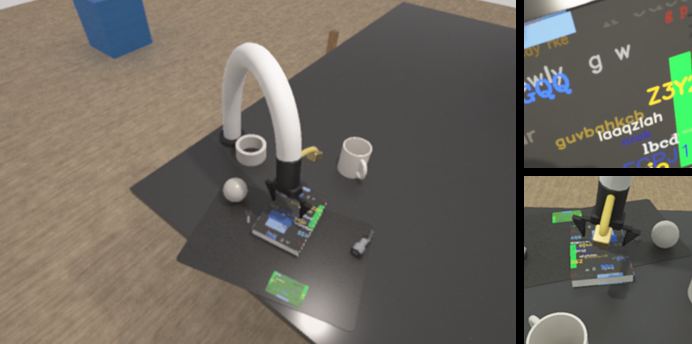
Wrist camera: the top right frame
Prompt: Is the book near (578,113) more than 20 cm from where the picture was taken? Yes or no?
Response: no

